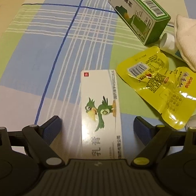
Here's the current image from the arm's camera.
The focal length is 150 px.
Which is nearer to us in this shot, the green bird located at 100,107 or the checked tablecloth located at 69,39?
The green bird.
Which one's further back, pixel 50,153 or pixel 134,8?
Pixel 134,8.
Where along the depth axis is the green carton located at 137,9, counting from the camera?
175 mm.
Work out whether pixel 110,127 or pixel 105,20 is the more distant one.
Pixel 105,20.
Pixel 83,63 nearer to the lens than pixel 191,113? Reply YES or NO.
NO.
Give me the range from the camera to pixel 74,106.
175 mm.
